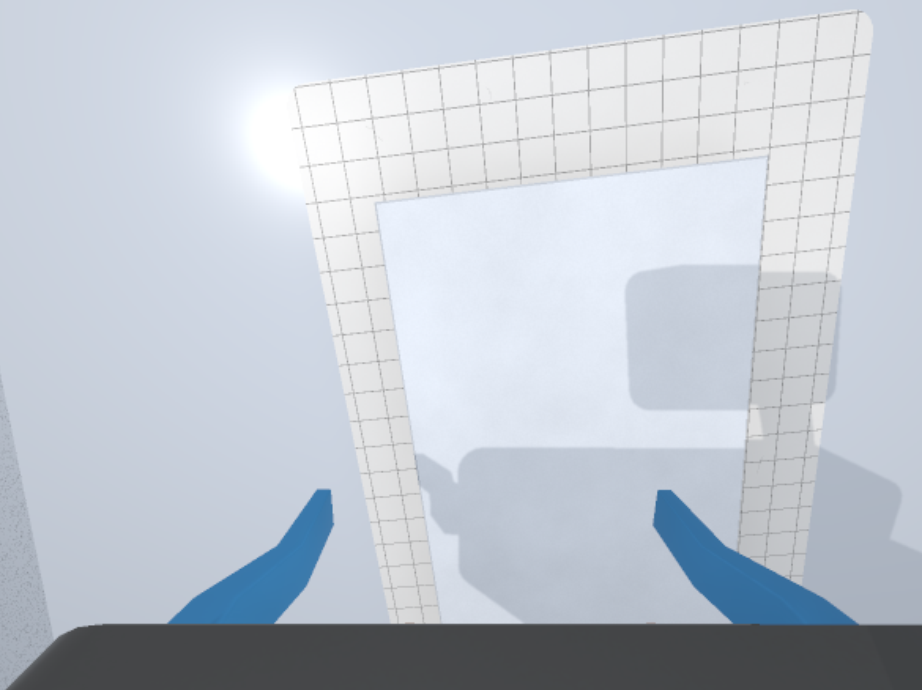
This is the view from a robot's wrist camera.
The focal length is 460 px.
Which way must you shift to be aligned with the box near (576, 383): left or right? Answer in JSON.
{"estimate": "right"}
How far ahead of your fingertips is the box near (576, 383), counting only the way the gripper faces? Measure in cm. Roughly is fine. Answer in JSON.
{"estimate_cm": 5}
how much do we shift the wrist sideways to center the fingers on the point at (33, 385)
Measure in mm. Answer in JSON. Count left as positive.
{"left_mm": 201}
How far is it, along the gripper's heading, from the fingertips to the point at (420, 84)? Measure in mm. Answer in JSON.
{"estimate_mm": 73}
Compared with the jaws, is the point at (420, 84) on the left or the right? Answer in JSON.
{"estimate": "left"}
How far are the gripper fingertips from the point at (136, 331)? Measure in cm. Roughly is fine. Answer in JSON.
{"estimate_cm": 17}
